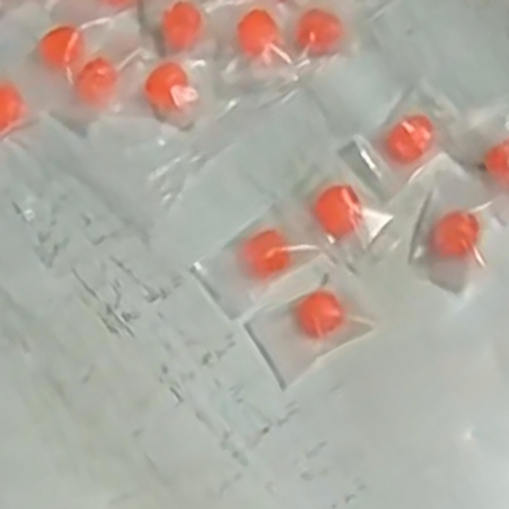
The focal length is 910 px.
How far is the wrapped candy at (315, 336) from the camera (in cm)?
39.7
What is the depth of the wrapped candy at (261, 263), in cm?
40.3
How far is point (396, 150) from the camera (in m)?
0.412
